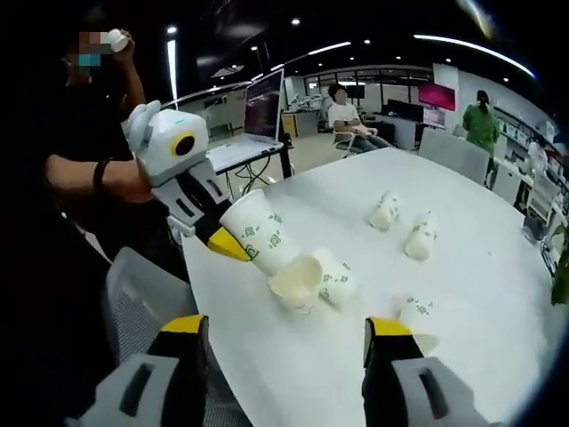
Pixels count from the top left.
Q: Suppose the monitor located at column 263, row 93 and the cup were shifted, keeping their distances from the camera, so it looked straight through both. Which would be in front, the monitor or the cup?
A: The cup
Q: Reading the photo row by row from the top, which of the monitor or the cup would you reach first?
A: The monitor
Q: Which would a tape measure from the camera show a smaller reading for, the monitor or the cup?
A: The cup
